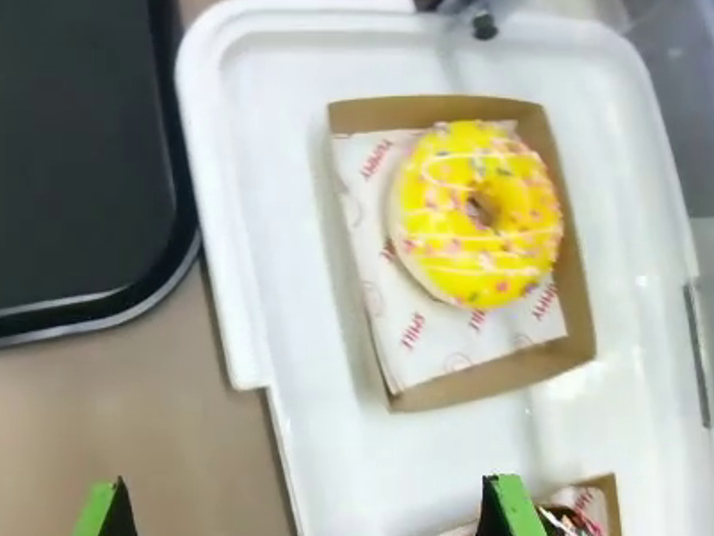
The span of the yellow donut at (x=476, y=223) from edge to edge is 4in.
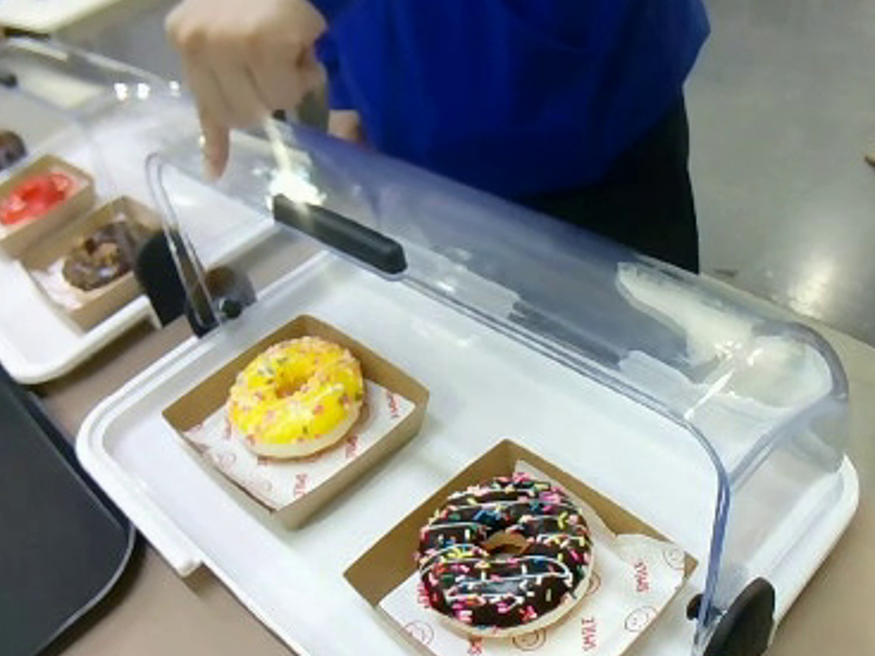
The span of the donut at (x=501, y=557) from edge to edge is 4in.
